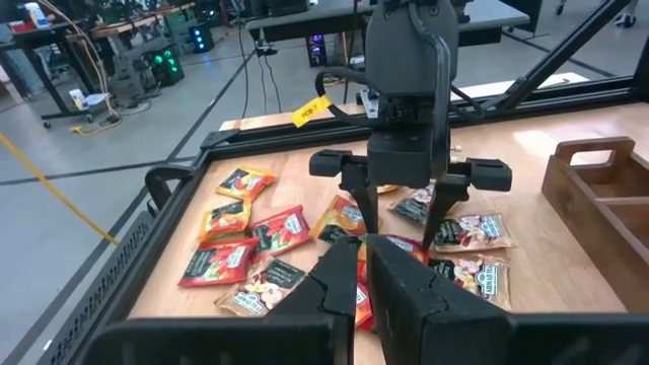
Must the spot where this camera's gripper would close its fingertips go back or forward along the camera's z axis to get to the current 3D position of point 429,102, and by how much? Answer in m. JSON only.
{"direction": "forward", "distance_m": 0.158}

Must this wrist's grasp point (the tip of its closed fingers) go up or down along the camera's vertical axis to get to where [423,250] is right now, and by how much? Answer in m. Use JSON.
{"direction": "down", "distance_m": 0.047}

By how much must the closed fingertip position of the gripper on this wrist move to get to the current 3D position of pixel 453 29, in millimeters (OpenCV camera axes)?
(69, -116, 93)

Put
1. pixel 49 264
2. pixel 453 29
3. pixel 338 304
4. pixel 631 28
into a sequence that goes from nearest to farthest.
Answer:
pixel 338 304
pixel 453 29
pixel 49 264
pixel 631 28

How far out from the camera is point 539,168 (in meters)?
0.419

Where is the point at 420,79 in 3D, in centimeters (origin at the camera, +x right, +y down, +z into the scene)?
(6.0, -6.8, 21.1)

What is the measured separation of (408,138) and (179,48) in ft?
18.428

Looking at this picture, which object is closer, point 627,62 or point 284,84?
point 627,62

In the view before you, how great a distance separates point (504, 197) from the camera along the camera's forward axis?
0.384m

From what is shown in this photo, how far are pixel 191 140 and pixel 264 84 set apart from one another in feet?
4.012

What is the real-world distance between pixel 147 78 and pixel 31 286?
132.33 inches

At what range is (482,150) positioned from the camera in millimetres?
473

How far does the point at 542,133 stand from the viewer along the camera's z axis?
489mm

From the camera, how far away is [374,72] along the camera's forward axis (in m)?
0.217

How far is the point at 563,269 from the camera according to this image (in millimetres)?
292

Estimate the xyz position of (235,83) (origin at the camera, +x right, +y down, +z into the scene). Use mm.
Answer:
(-1100, -1229, 3942)

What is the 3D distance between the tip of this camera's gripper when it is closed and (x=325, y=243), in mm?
257

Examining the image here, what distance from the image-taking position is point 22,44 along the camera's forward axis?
319.1 cm

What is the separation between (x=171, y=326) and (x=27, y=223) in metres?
2.798

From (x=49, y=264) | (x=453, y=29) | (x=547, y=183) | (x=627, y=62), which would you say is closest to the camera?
(x=453, y=29)

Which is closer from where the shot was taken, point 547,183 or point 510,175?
point 510,175

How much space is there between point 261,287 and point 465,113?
42.0cm

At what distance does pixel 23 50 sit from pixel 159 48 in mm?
1410

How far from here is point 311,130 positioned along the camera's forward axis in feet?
1.904

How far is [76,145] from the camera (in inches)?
121.75

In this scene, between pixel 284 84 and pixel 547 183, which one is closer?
pixel 547 183

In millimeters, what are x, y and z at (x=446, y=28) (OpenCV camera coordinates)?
(75, -98, 203)
